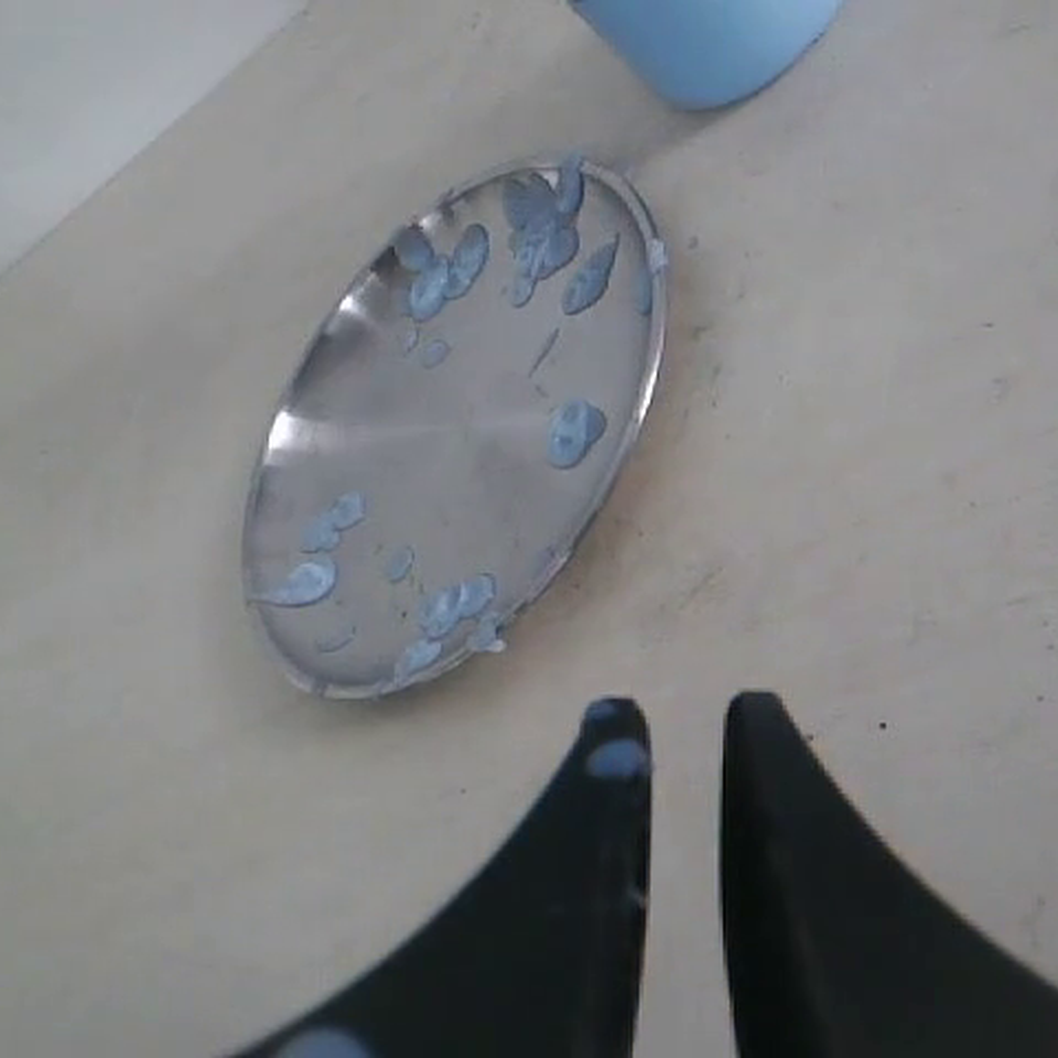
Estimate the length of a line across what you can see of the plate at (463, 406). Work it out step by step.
Actual span ≈ 20.3 cm
Edges: (315, 692), (593, 163)
Apparent span = √((593 − 315)² + (692 − 163)²) = 598 px
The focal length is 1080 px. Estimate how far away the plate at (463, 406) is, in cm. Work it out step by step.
Depth = focal length × actual span ÷ apparent span = 1080 × 20.3 ÷ 598 = 36.7 cm
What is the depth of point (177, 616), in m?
0.464
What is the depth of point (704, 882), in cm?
25.5
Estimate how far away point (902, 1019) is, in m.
0.063
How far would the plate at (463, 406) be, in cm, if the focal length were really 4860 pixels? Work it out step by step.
Depth = focal length × actual span ÷ apparent span = 4860 × 20.3 ÷ 598 = 165.0 cm
